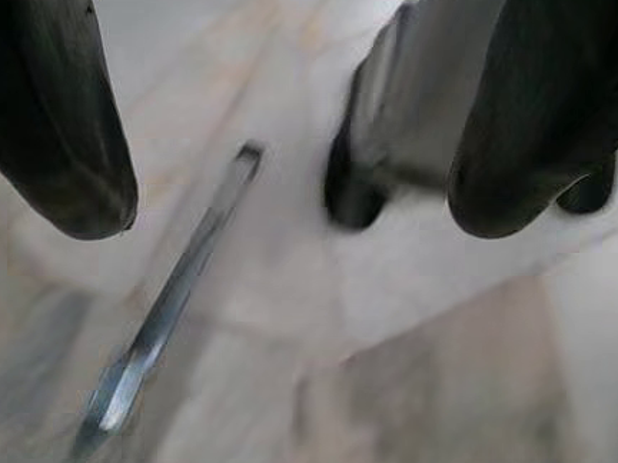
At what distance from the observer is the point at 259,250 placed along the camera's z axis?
61.1cm

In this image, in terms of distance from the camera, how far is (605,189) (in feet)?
2.10

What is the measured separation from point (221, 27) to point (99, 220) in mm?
582

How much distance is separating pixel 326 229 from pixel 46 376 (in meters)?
0.33

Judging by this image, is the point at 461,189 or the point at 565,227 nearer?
the point at 461,189

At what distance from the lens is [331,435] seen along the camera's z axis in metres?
0.60

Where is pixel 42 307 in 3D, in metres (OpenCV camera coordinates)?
(-0.279, 0.080, 0.581)

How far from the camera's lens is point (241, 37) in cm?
63.0

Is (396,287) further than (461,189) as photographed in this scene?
Yes

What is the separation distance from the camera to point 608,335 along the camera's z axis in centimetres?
64.6

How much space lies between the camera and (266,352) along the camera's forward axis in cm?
60.2

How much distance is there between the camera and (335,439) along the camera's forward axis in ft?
1.98

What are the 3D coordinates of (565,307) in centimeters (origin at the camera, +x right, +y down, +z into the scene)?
(28.3, 8.5, 64.4)

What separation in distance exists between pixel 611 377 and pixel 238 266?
1.413 feet

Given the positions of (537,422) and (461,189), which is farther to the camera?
(537,422)

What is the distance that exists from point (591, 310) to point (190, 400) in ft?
1.48

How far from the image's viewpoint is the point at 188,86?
0.62 meters

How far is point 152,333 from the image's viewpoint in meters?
0.34

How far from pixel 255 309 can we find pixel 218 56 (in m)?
0.28

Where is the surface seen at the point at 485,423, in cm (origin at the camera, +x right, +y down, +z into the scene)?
(19.1, 20.9, 62.2)

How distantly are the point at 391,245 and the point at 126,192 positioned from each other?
547 millimetres
